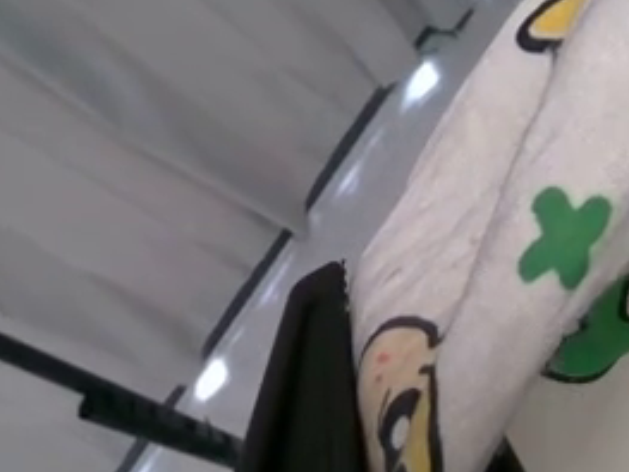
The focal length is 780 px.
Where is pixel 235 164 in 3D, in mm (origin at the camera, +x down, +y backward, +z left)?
(-144, -1623, 164)

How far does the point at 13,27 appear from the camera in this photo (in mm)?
1323

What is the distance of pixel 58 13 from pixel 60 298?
0.53 m

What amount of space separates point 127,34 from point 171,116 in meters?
0.17

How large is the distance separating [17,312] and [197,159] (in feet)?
1.50

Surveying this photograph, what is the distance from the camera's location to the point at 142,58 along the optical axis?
146.8 centimetres

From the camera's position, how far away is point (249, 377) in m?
1.61

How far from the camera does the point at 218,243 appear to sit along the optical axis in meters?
1.67

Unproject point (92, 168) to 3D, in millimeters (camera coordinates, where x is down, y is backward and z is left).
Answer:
(-124, -1477, 422)

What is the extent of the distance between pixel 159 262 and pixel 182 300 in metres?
0.11

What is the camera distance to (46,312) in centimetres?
148.9

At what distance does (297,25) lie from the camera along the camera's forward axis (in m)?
1.63

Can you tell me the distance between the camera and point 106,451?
167.5 centimetres

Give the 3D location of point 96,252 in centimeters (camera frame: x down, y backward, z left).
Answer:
(3.5, -153.5, 43.3)

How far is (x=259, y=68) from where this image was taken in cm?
160.5

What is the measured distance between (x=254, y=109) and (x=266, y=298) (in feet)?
1.31

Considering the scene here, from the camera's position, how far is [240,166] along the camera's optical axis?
1.63 meters

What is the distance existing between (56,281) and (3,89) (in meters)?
0.37
